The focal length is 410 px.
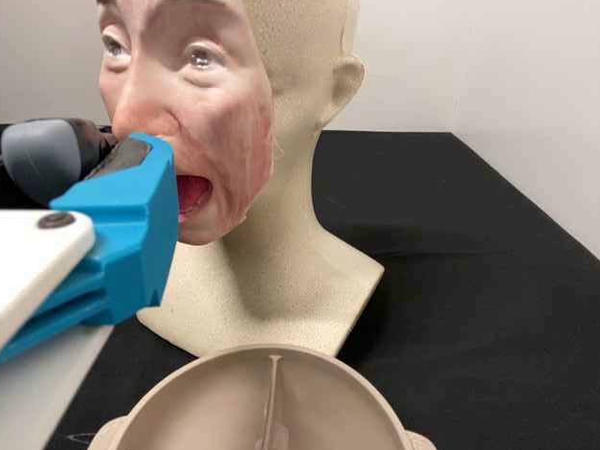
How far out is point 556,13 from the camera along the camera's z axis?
2.167 ft

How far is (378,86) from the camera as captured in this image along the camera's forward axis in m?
1.05

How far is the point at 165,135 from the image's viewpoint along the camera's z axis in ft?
0.78

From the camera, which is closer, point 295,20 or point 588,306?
point 295,20

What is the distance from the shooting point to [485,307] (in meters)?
0.45

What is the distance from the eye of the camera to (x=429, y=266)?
515 mm

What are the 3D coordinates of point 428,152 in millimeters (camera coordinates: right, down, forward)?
(279, -158, 913)

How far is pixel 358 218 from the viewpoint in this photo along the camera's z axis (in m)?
0.63

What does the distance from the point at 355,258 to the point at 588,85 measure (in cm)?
44.2

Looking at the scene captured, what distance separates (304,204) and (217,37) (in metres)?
0.16

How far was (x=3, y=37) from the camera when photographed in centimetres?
98.9

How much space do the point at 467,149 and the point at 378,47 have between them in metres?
0.33

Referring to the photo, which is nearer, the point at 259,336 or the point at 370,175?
the point at 259,336

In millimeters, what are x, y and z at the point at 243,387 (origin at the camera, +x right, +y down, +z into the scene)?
(-42, 122, 315)

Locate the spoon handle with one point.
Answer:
(46, 157)

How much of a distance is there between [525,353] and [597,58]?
1.396 ft

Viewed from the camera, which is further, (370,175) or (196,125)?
(370,175)

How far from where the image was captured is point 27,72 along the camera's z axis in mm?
1023
